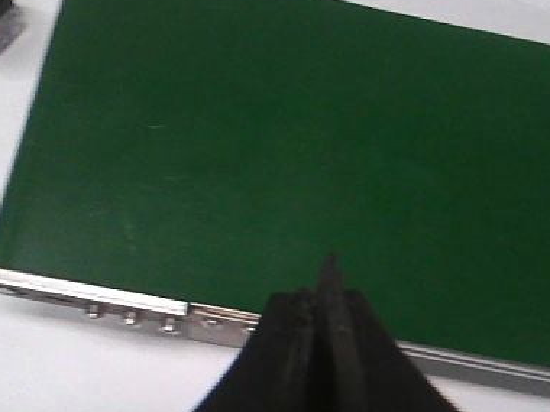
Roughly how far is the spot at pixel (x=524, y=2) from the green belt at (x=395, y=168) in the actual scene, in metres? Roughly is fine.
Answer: 0.19 metres.
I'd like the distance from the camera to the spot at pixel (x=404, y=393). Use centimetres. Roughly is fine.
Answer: 8 centimetres.
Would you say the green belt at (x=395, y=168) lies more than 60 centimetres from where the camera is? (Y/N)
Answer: N.
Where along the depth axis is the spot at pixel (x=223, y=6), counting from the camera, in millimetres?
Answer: 314 millimetres.
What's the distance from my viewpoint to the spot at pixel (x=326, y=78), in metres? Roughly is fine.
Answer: 0.31 metres.
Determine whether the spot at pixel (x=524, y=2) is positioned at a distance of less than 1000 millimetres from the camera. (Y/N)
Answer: Y.
